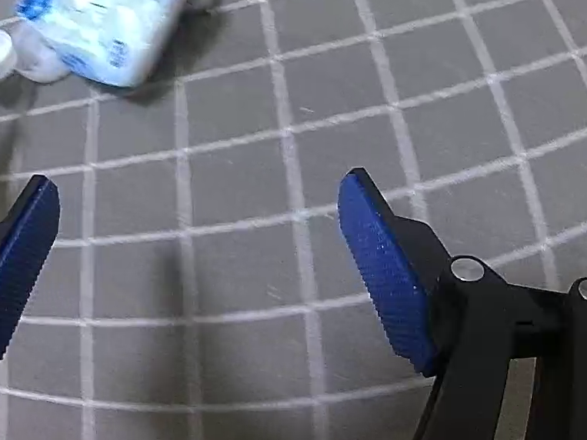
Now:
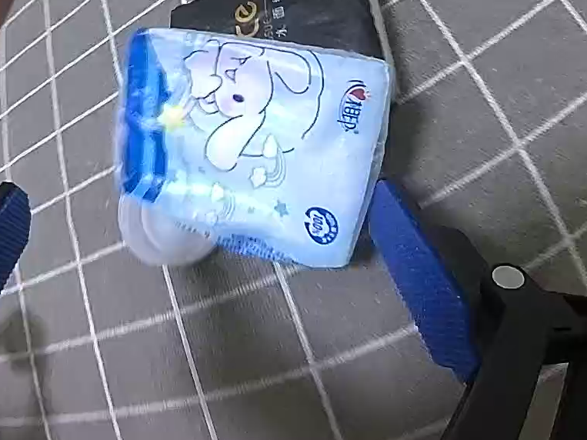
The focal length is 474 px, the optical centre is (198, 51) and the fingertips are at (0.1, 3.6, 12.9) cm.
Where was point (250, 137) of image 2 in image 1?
out of view
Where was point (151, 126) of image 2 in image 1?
out of view
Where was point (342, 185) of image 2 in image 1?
[136, 29]
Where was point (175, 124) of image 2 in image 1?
out of view
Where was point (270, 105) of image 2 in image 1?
out of view
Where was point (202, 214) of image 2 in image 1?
[57, 36]
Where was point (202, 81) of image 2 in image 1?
out of view
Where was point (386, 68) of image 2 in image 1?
out of view
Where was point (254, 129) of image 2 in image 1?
out of view
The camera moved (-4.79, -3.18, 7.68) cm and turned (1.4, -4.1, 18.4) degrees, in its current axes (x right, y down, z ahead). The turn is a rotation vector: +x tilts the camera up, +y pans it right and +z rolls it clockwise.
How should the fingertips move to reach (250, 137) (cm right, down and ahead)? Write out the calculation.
Match in image 1: out of view, so can't triangulate
Depth by eye ≈ 12.3 cm
Right of the camera = (x - centre x) × depth / focal length = (250 - 198) × 12.3 / 474 = 1.3 cm
Down from the camera = (y - centre y) × depth / focal length = (137 - 51) × 12.3 / 474 = 2.2 cm
Offset = (right, down, depth) - fingertips = (1.3, 2.2, 12.3) - (0.1, 3.6, 12.9) = (1.2, -1.4, -0.6) cm
Between the fingers? maybe
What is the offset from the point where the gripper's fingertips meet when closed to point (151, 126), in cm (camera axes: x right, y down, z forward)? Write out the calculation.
Match in image 1: out of view, so can't triangulate
Depth by eye ≈ 13.7 cm
Right of the camera = (x - centre x) × depth / focal length = (151 - 198) × 13.7 / 474 = -1.4 cm
Down from the camera = (y - centre y) × depth / focal length = (126 - 51) × 13.7 / 474 = 2.2 cm
Offset = (right, down, depth) - fingertips = (-1.4, 2.2, 13.7) - (0.1, 3.6, 12.9) = (-1.5, -1.4, 0.8) cm
Between the fingers? maybe
